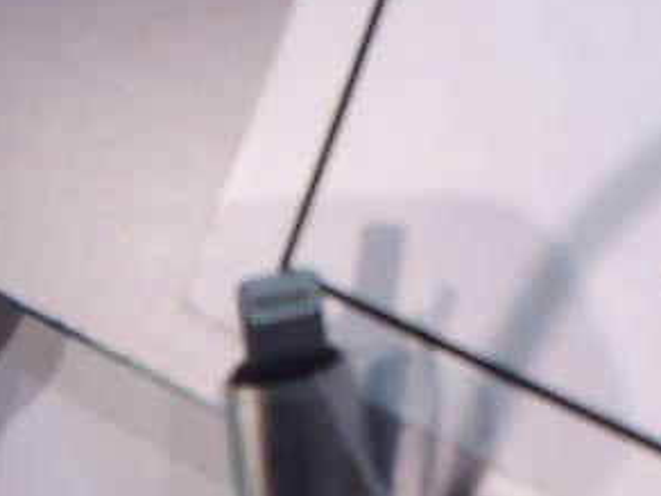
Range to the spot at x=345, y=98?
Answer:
Approximately 9.1 cm
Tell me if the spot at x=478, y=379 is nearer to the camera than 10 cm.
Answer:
Yep
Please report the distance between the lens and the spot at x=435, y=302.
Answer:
Approximately 8.6 cm
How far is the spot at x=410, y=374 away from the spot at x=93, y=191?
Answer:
Approximately 3.9 cm
